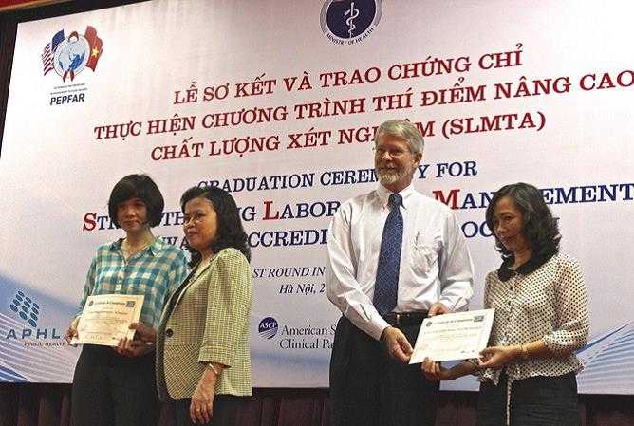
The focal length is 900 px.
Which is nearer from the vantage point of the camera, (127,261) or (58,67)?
(127,261)

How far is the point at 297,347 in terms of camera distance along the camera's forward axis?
405 cm

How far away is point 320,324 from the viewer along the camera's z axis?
13.2 ft

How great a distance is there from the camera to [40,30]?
519 centimetres

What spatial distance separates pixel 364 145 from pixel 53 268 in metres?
1.77

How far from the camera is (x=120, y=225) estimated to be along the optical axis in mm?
3412

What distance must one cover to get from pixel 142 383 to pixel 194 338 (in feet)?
1.18

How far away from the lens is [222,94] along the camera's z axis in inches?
181

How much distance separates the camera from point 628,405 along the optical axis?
354 centimetres

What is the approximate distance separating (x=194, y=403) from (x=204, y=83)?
7.52ft

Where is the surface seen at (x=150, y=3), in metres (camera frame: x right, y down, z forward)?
(-0.92, -1.15, 4.95)

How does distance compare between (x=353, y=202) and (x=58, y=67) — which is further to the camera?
(x=58, y=67)

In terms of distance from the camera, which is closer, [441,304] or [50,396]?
[441,304]

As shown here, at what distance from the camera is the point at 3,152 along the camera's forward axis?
500 cm

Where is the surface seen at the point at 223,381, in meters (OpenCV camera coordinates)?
(-0.29, 0.52, 2.79)

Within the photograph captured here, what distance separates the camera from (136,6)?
499cm

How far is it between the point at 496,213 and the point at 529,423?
0.65m

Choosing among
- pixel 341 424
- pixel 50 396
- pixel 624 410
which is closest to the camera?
pixel 341 424

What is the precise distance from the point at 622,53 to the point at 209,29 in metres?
2.11

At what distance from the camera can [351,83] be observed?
4.29 metres

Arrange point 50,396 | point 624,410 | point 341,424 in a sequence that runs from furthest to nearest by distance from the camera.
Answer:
point 50,396
point 624,410
point 341,424

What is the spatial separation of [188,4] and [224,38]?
1.14ft

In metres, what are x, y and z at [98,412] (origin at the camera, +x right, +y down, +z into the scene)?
(-0.75, 0.68, 3.08)
